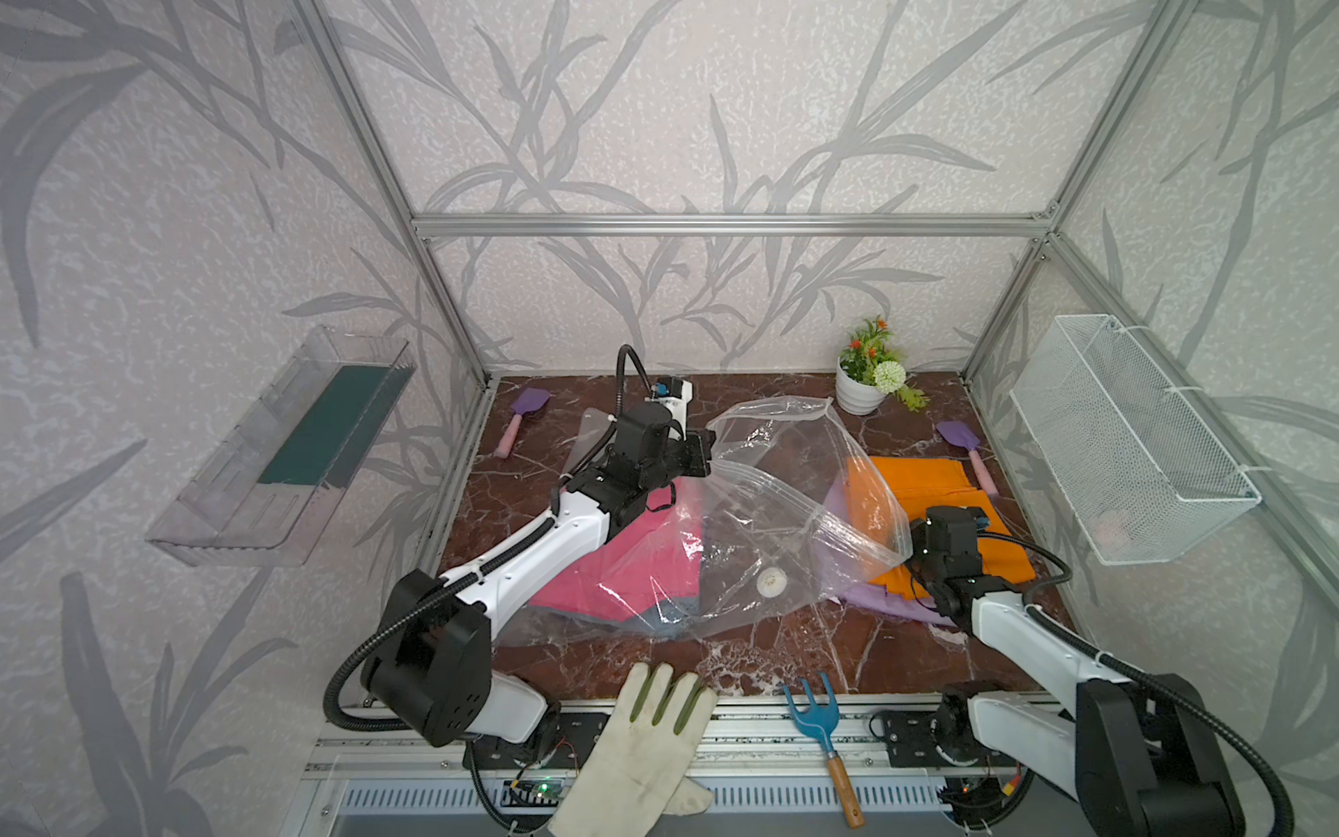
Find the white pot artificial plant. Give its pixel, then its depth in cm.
(868, 370), 103.9 cm
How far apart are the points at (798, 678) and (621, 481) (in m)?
0.45
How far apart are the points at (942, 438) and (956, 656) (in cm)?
45.4
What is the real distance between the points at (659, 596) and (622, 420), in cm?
33.7
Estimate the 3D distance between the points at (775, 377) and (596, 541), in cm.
75.1
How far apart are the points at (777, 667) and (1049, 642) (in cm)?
41.9
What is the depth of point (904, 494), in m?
0.98
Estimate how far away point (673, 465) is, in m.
0.71
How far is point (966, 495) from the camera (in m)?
0.96
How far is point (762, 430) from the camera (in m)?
0.95
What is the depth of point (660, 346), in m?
1.22
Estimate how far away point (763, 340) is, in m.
1.21
